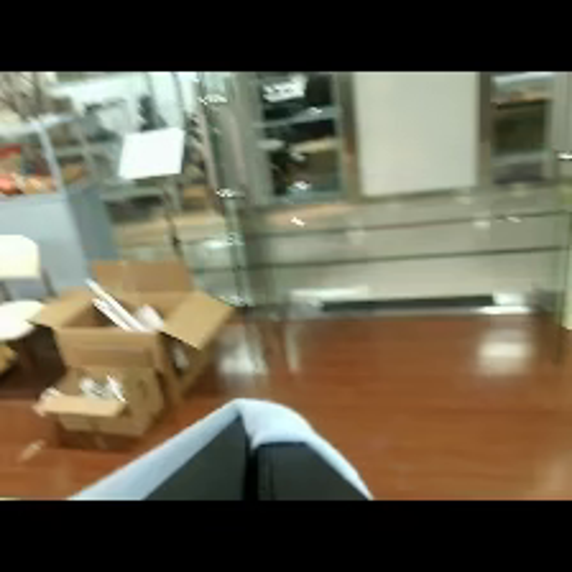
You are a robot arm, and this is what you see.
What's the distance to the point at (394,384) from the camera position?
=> 1.28 metres.
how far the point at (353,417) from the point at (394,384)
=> 0.14 metres.
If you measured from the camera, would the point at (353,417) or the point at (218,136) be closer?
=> The point at (353,417).
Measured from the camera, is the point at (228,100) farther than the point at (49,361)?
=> Nope.
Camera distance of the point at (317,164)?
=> 1.46 metres.
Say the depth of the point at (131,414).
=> 1.27 metres.
